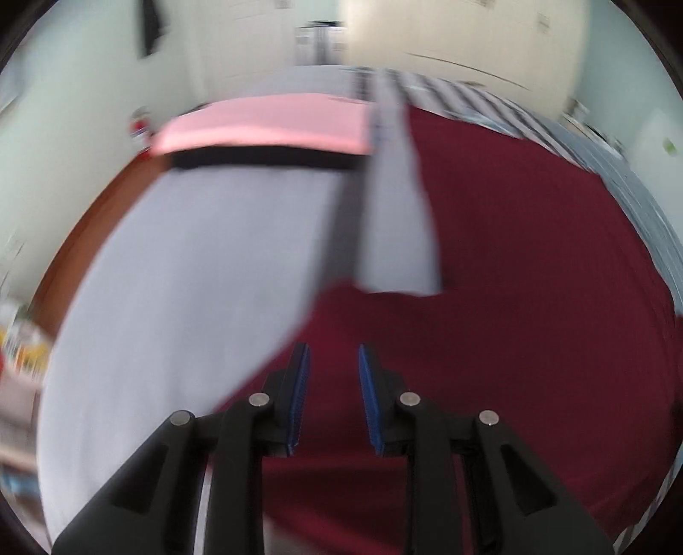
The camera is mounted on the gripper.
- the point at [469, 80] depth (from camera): 1.105 m
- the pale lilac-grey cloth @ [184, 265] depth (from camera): 0.211 m
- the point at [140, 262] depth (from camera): 0.213 m
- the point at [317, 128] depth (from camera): 0.283 m
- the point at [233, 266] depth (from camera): 0.210 m
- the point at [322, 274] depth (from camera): 0.205 m
